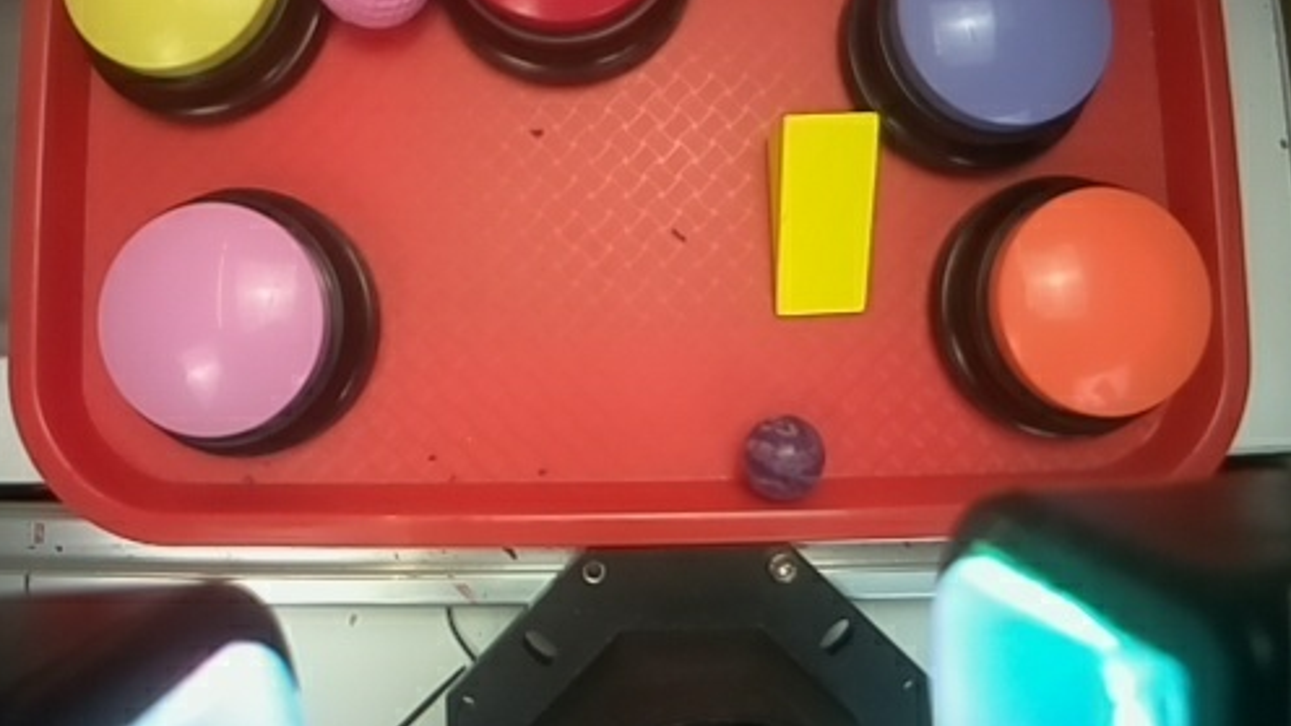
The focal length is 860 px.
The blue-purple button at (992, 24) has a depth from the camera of 10 inches.
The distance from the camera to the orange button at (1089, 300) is 10 inches.
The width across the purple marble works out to 1 inch.
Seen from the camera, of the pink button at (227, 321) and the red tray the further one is the red tray.
